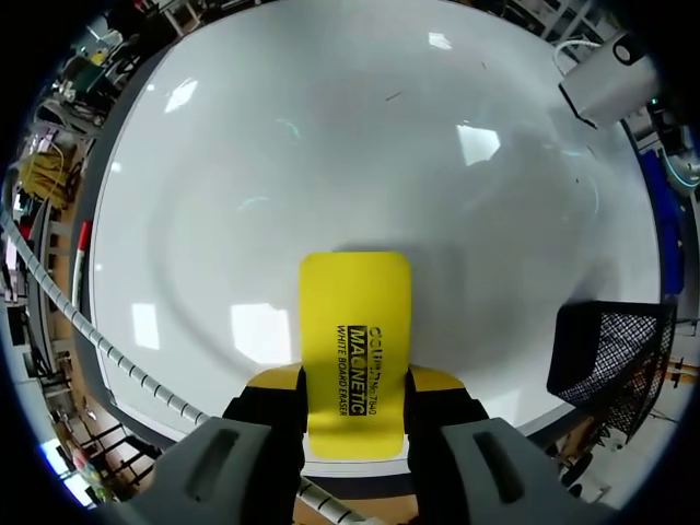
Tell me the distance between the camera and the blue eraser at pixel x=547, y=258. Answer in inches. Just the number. no blue eraser in view
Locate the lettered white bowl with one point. not visible
Please give distance of the surface at x=245, y=382 from the glossy whiteboard at pixel x=327, y=141. Answer in inches. Just the number. 6.4
How far does the surface at x=485, y=188 sit from the surface at x=468, y=208? Answer in inches. Just the number. 0.8
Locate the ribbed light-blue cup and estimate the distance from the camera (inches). not in this picture
Locate an eraser with one point. x=357, y=339
how far away is the surface at x=182, y=279 from the camera in this shot
Answer in inches. Just the number. 5.0
